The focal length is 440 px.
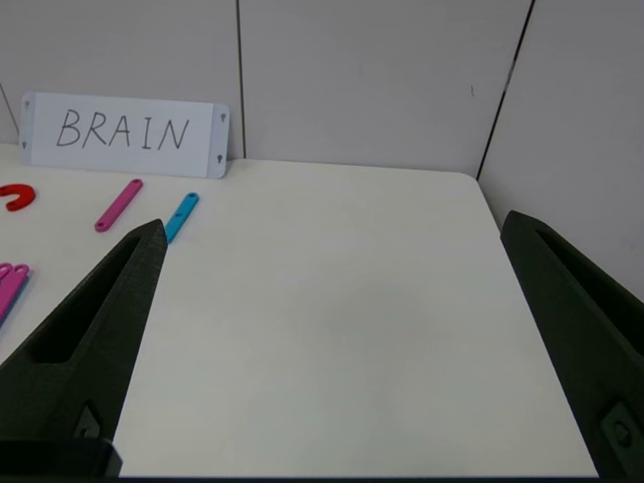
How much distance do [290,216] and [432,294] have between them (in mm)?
225

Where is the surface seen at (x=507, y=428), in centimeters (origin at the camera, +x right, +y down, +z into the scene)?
(16.1, 16.3, 38.3)

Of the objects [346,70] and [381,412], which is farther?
[346,70]

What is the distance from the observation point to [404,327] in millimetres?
470

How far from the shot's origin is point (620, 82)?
0.469 meters

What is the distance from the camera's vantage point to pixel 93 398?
82mm

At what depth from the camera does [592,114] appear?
0.508 metres

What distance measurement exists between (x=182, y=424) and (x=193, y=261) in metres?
0.216

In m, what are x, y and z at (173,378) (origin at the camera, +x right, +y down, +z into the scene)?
(-0.141, 0.129, 0.403)

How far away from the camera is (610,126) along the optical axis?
483 millimetres

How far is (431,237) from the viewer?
602mm

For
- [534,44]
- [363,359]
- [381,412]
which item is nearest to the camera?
[381,412]

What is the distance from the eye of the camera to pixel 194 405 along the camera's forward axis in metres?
0.382

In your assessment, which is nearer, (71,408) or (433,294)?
(71,408)

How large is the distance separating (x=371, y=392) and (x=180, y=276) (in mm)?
260

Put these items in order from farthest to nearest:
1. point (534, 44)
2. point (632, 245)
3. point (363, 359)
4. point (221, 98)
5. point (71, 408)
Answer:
1. point (221, 98)
2. point (534, 44)
3. point (632, 245)
4. point (363, 359)
5. point (71, 408)

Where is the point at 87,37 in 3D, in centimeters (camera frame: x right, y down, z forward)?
(-35.0, -30.3, 63.3)

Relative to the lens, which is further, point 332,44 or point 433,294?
point 332,44

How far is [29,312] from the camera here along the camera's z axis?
45.4cm

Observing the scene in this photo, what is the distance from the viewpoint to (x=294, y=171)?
71.7cm

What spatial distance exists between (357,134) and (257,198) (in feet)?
0.655

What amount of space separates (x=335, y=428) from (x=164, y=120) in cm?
53.8

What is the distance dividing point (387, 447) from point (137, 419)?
0.215 metres
